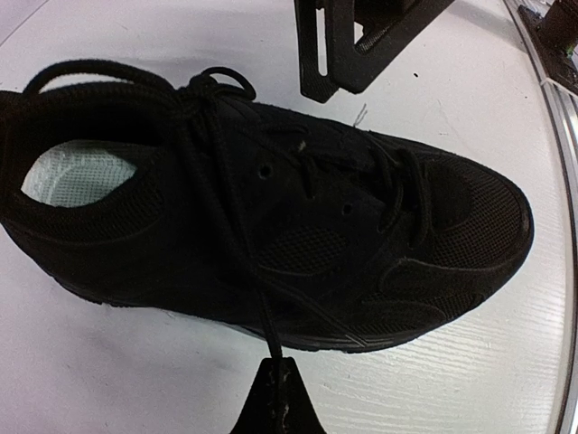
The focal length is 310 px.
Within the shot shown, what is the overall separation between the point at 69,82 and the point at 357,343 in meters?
0.31

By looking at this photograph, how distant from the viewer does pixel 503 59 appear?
26.7cm

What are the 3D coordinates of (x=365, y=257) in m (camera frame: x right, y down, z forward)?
(0.028, 0.015, 0.099)

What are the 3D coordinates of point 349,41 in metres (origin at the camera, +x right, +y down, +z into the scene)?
(0.026, -0.064, 0.102)

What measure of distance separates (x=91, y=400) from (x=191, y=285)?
0.12 metres

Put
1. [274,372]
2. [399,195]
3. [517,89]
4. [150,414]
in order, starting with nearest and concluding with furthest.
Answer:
[274,372]
[399,195]
[150,414]
[517,89]

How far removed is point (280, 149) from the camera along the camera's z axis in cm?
8.7

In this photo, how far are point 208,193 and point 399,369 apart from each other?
14.3 cm

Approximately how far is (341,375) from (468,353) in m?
0.08

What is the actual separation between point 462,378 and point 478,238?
0.327 feet

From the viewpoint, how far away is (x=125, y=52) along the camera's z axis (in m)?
0.24

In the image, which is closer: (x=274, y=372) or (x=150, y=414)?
(x=274, y=372)

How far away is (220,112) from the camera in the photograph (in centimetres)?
8.1

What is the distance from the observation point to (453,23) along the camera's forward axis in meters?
0.28

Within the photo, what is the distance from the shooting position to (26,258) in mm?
161

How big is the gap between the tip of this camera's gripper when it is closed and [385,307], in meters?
0.04

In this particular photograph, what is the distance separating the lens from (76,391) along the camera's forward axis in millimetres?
132

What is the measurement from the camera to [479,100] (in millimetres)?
232

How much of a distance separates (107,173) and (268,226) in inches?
3.59

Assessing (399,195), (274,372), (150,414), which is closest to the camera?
(274,372)

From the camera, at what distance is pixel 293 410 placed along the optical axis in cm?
6.3

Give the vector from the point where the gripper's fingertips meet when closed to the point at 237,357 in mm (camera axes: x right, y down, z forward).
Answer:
(-24, 25, 55)

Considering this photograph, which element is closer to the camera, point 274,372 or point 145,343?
point 274,372

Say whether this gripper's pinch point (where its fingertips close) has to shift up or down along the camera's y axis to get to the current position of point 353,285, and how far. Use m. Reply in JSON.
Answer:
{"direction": "up", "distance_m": 0.027}

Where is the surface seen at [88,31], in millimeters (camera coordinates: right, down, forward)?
(-218, -203, 258)

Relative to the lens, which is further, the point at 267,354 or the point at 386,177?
the point at 267,354

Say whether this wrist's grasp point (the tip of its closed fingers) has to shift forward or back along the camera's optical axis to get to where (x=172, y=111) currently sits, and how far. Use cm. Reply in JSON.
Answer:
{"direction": "back", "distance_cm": 1.8}
